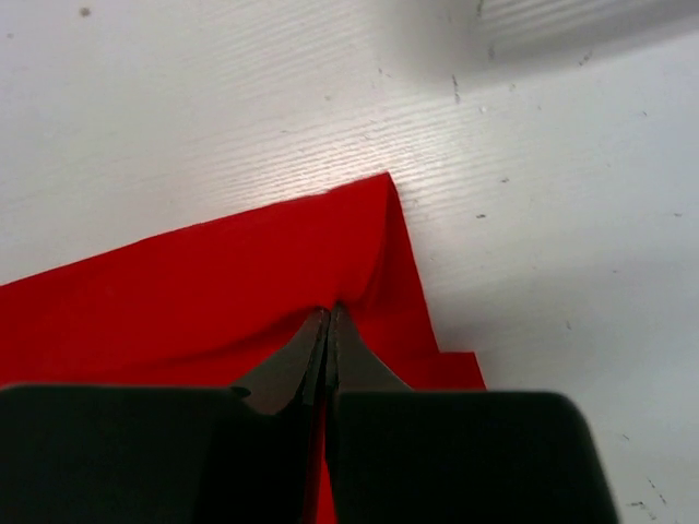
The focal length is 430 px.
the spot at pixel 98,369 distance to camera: 26.6cm
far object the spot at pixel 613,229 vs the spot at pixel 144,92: the spot at pixel 144,92
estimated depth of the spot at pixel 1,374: 28.0cm
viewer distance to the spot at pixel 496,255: 22.8cm
